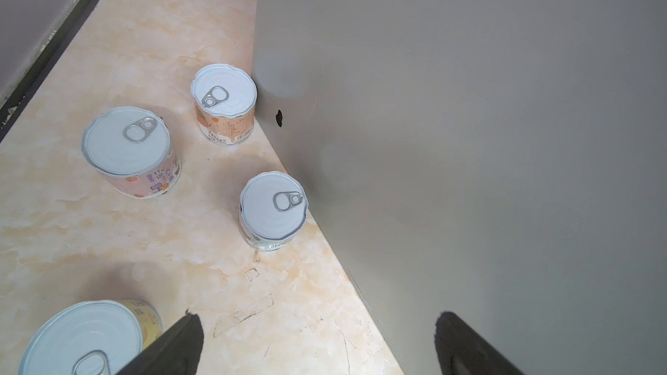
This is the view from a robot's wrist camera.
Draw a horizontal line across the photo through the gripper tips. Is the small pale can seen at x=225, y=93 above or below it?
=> above
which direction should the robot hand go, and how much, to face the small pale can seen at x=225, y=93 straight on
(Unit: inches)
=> left by 4.2 inches, then up by 1.9 inches
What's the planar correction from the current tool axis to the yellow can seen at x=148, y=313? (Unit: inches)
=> left by 6.1 inches, then down by 4.5 inches
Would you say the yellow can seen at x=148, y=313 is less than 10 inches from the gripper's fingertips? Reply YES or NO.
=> YES
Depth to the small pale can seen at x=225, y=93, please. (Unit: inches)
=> around 11.8 inches
